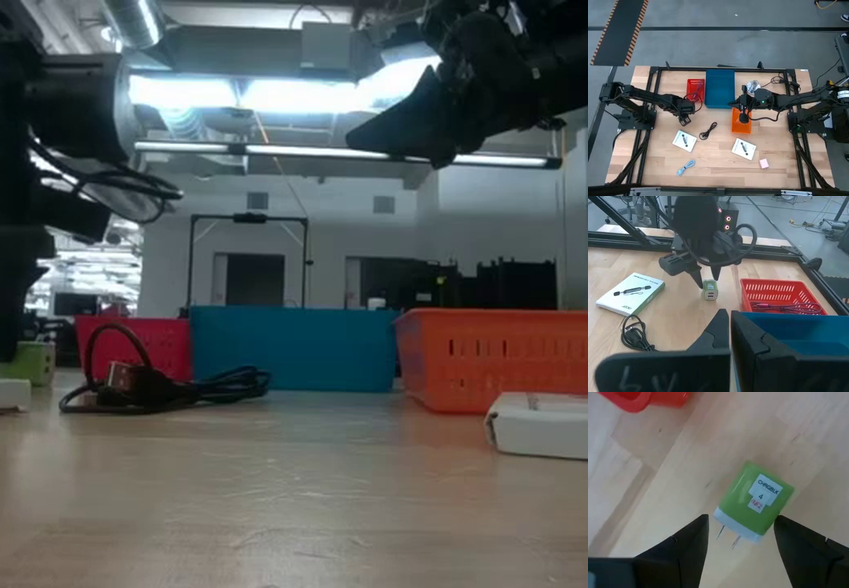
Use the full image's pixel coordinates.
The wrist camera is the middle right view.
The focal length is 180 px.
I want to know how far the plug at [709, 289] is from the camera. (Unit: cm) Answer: Approx. 40.2 centimetres
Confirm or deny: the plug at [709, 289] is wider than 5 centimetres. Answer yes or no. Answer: No
